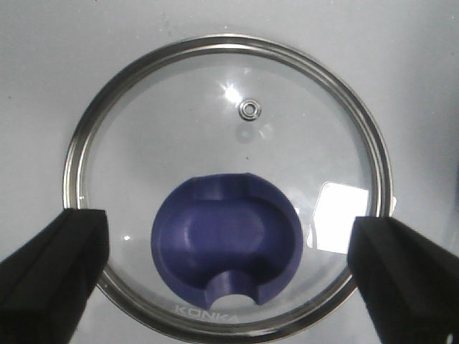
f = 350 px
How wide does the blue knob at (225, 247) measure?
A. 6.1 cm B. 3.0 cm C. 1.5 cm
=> A. 6.1 cm
